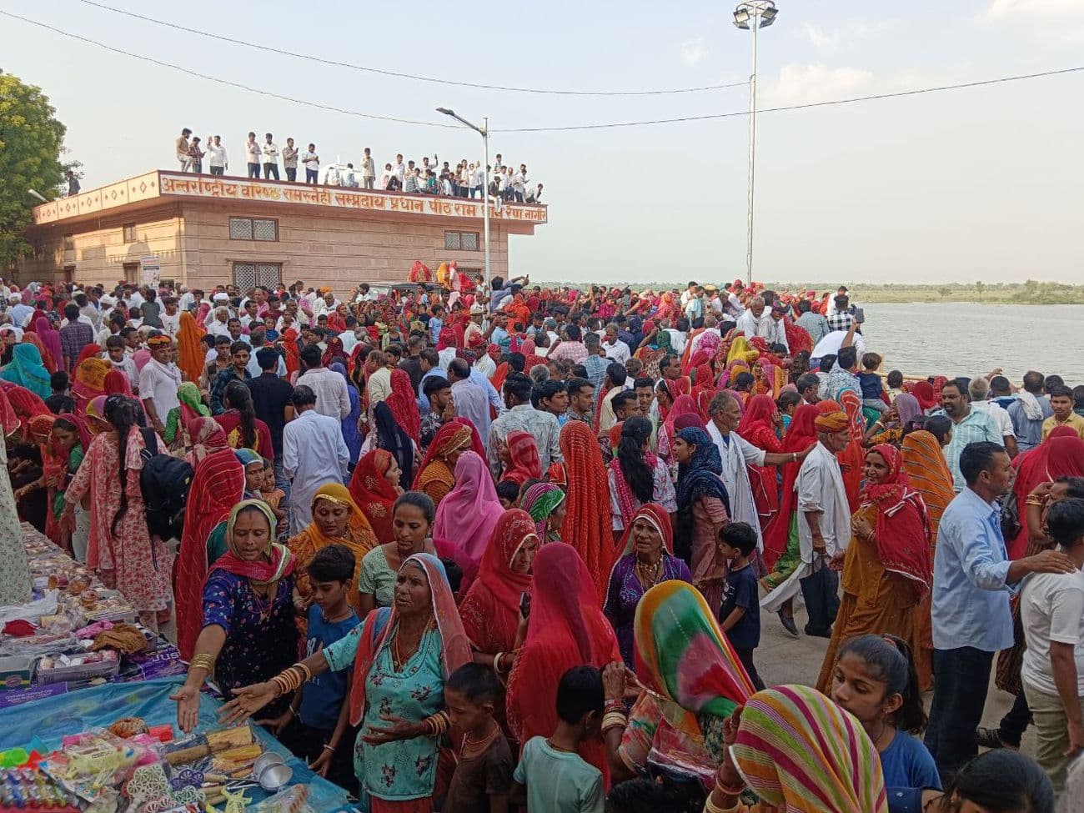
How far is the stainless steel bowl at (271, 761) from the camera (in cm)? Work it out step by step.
Endpoints: (253, 773), (282, 756)
Actual size ≈ 11.5 cm
Apparent size = √((282 - 253)² + (773 - 756)²) = 34 px
Focal length ≈ 850 px
Depth = focal length · actual size / apparent size = 850 · 11.5 / 34 = 287.5 cm
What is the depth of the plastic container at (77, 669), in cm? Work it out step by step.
Endpoints: (36, 672), (119, 663)
Actual size ≈ 35.4 cm
Apparent size = √((119 - 36)² + (672 - 663)²) = 83 px
Depth = focal length · actual size / apparent size = 850 · 35.4 / 83 = 362.5 cm
